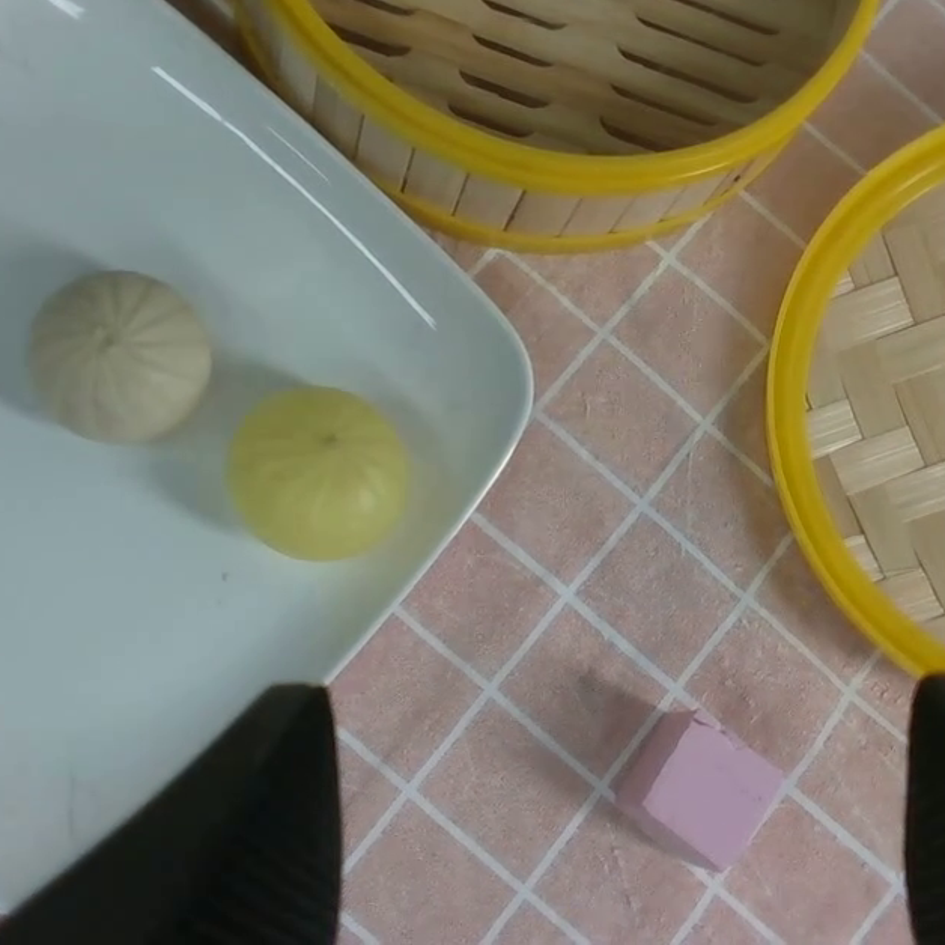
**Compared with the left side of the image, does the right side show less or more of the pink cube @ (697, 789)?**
More

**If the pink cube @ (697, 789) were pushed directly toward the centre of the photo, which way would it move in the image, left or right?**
Left

